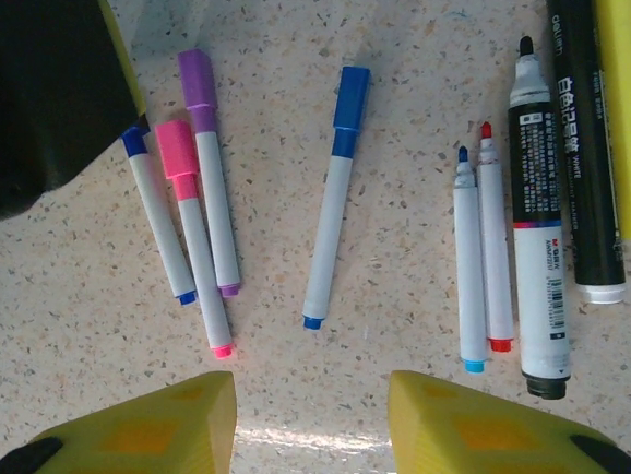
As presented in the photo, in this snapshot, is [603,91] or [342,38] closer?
[603,91]

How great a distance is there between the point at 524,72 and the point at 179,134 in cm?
14.0

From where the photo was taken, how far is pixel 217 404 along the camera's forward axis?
0.077 meters

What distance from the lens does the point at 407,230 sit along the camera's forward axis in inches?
6.98

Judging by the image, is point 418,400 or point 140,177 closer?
point 418,400

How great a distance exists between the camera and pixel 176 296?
0.192 m

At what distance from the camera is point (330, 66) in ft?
0.589

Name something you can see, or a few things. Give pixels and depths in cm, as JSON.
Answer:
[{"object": "long black marker", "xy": [590, 164], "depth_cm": 15.0}]

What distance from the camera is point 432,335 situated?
17.8 centimetres

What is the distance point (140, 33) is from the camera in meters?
0.196

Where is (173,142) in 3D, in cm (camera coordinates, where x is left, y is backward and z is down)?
(6.2, -18.5, -4.1)

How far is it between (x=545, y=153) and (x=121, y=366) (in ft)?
0.686

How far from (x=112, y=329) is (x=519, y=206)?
19.1 centimetres

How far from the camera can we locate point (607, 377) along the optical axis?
16.6cm

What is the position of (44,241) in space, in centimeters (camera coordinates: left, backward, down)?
(13.9, -21.4, 0.3)

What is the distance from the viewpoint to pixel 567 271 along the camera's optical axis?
16.6 centimetres

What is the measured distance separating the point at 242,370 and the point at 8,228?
14.6cm

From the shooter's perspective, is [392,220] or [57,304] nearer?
[392,220]
